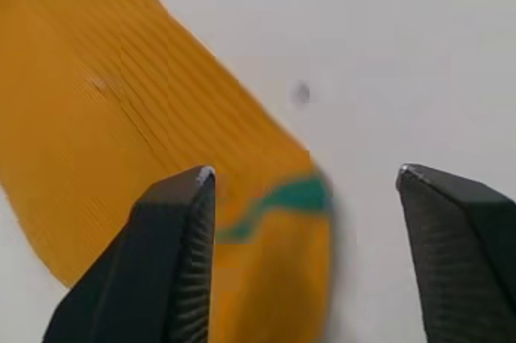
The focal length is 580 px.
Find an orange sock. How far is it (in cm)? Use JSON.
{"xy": [90, 97], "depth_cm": 17.0}
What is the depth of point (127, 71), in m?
0.177
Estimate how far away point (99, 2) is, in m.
0.196
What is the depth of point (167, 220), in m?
0.074
